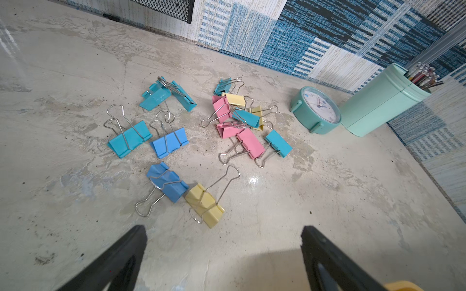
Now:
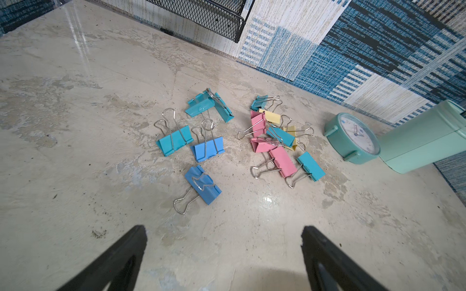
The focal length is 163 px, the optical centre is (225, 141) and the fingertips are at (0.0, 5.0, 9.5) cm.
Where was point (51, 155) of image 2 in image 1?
out of view
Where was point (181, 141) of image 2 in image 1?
[137, 139]
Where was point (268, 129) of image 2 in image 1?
[233, 112]
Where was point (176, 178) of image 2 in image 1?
[136, 180]
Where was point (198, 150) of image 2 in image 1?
[158, 145]
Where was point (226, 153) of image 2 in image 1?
[191, 144]
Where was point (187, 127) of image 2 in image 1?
[144, 122]
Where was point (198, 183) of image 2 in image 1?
[161, 181]
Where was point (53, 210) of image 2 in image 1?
out of view
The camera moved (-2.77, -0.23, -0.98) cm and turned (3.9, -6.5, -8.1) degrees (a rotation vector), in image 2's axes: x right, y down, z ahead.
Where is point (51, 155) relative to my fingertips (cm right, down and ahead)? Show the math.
In image 1: out of view, so can't triangulate
Depth by eye ≈ 18.8 cm
Right of the camera = (x - centre x) × depth / focal length = (51 - 225) × 18.8 / 163 = -20.1 cm
Down from the camera = (y - centre y) × depth / focal length = (155 - 141) × 18.8 / 163 = 1.6 cm
Offset = (right, down, depth) - fingertips = (-20.1, 1.6, 18.8) - (0.0, 5.0, 9.5) = (-20.1, -3.4, 9.3) cm
Would closing now pinch that exact spot? no
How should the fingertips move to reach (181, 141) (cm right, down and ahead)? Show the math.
In image 1: (137, 139)
Lens distortion: small
With the camera's turn undone = (137, 139) rotated by (-3.9, 6.5, 8.1) degrees = (160, 139)
Shift in x = 160 - 181 = -21 px
Pixels from centre = 160 - 225 = -65 px
Depth = (focal length × move right - pixels from centre × move ahead) / shift = (163 × (-2.77) - (-65) × (-0.98)) / (-21) = (-451.51 - 63.7) / (-21) = -515.21 / (-21) = 24.5 cm
Right of the camera = (x - centre x) × depth / focal length = (181 - 225) × 24.5 / 163 = -6.6 cm
Down from the camera = (y - centre y) × depth / focal length = (141 - 141) × 24.5 / 163 = 0.0 cm
Offset = (right, down, depth) - fingertips = (-6.6, 0.0, 24.5) - (0.0, 5.0, 9.5) = (-6.6, -5.0, 15.0) cm
Would closing now pinch that exact spot? no
